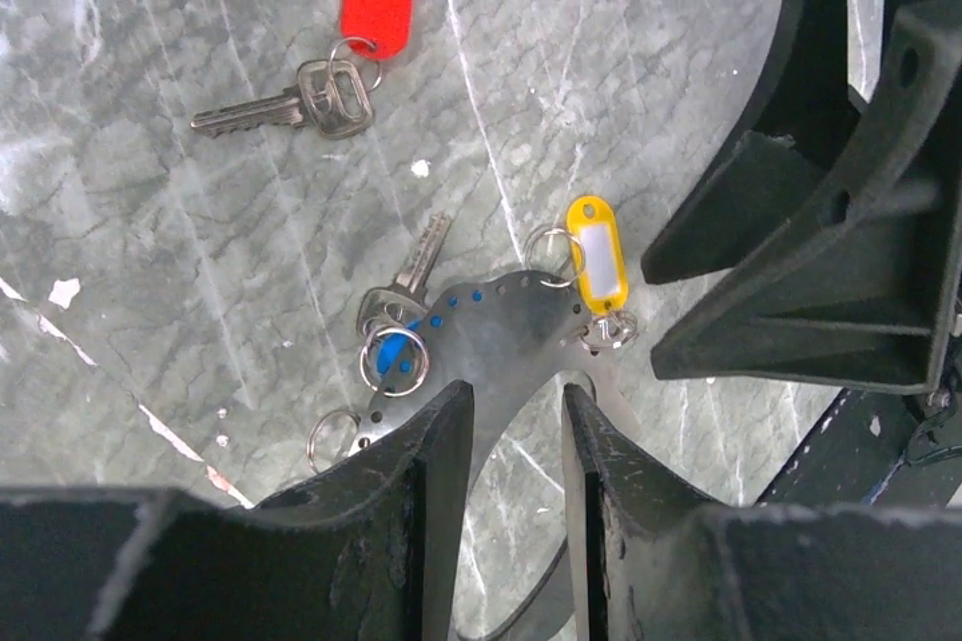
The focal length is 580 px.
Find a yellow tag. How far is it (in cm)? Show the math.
Pixel: (589, 219)
Edge pixels: (586, 196), (608, 310)
Apparent span = sqrt((608 - 586)^2 + (310 - 196)^2) = 116 px
Physical span ≈ 4.8 cm
Distance from the camera = focal length * physical span / apparent span = 580 * 4.8 / 116 = 24.0 cm
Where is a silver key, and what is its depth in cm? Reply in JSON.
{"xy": [310, 100], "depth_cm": 18.6}
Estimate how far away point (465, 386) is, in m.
0.140
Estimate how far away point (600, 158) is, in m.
0.238
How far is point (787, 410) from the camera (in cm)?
29.7
